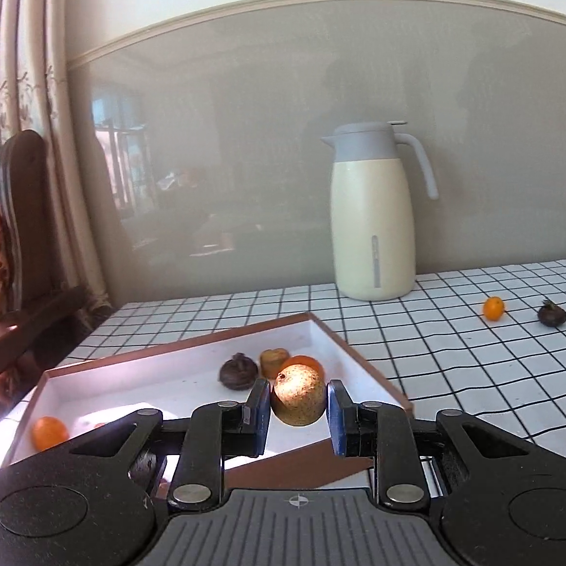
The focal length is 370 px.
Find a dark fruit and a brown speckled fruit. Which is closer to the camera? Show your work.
Dark fruit: at (238, 374), depth ≈ 36.5 cm
Brown speckled fruit: at (298, 398), depth ≈ 13.7 cm
Comparison: 13.7 < 36.5
Closer to the camera: brown speckled fruit
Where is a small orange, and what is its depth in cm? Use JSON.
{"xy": [49, 431], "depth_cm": 26.7}
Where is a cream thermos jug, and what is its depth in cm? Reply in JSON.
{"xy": [373, 231], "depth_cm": 52.2}
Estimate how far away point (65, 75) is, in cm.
53.1
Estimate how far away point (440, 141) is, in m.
0.597
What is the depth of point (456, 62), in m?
0.537
